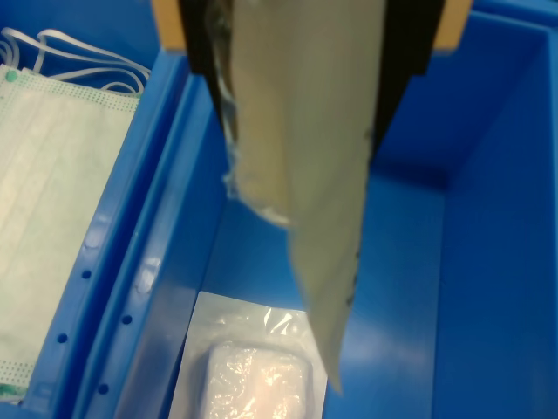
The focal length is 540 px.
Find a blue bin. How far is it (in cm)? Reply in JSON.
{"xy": [450, 336], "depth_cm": 28.7}
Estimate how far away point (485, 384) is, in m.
0.24
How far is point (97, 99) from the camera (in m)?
0.34
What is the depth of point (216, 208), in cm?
29.4
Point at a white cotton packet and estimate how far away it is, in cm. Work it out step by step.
Location: (250, 364)
Edge pixels: (183, 354), (326, 382)
Apparent size = sqrt((326 - 183)^2 + (382 - 354)^2) = 146 px
Actual size ≈ 7.5 cm
Depth = focal length * actual size / apparent size = 540 * 7.5 / 146 = 27.7 cm
